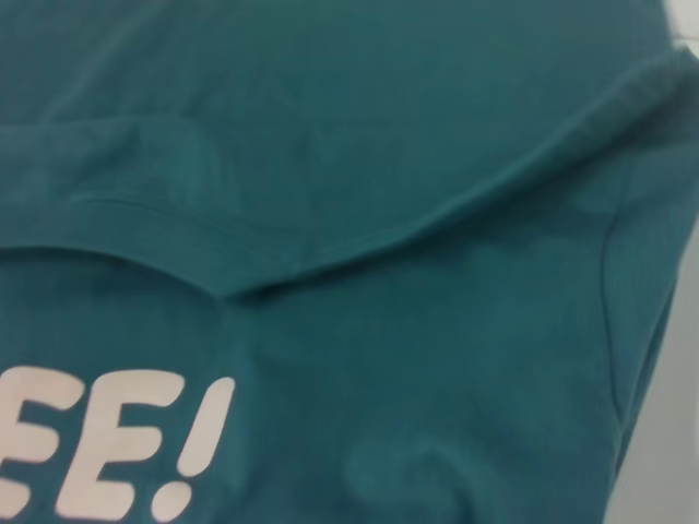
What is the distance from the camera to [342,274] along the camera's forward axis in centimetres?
26.3

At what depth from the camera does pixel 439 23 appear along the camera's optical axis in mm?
323

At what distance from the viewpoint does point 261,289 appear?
26.3 cm

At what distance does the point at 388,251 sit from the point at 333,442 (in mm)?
78

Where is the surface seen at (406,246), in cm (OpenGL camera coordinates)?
(2.0, 0.7, -26.4)

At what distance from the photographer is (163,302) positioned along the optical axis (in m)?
0.265

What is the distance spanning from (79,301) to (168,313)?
3.9 centimetres

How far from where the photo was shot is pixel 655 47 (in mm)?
296

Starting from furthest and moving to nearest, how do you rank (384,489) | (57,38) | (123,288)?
(57,38), (123,288), (384,489)

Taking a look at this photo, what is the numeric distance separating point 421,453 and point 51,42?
292 mm

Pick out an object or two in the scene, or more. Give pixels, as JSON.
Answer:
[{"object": "blue shirt", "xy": [382, 164]}, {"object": "lettering", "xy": [110, 438]}]

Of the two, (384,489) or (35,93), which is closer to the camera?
(384,489)

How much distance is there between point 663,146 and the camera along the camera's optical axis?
0.275 meters

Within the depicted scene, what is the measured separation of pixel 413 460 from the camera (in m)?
0.219

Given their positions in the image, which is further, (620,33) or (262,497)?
(620,33)

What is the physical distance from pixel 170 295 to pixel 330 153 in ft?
0.306

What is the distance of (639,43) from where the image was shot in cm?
30.0

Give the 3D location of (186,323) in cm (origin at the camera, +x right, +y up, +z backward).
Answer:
(-6.7, -2.4, -26.0)
